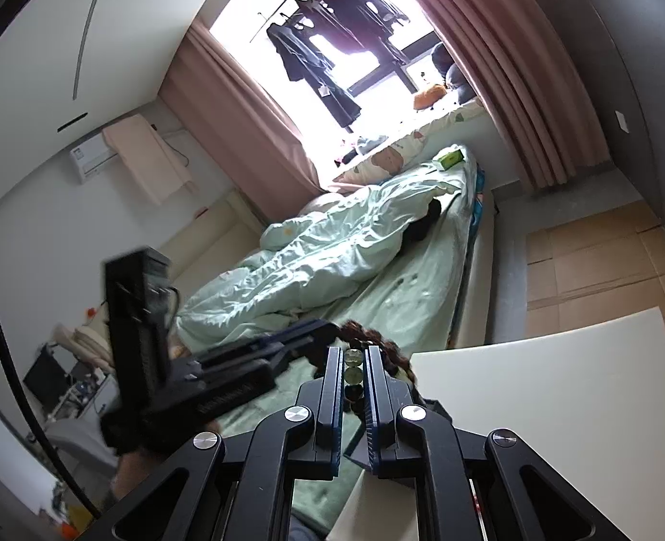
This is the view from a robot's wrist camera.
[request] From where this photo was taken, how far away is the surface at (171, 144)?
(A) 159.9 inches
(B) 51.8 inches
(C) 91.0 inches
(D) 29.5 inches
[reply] C
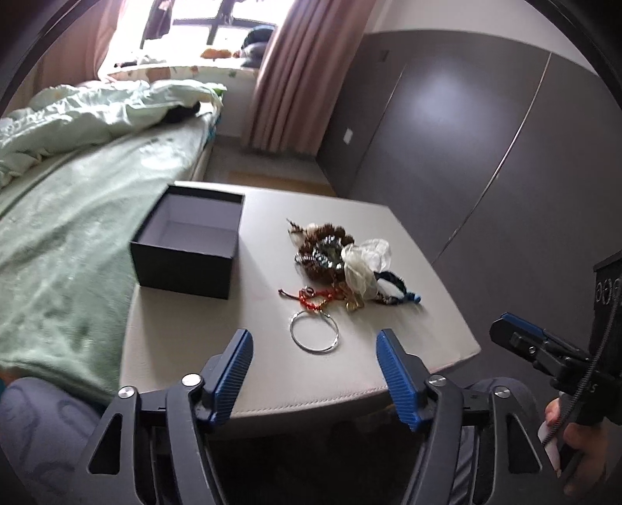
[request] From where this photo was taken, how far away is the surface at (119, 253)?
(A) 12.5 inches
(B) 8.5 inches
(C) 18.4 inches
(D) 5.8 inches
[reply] B
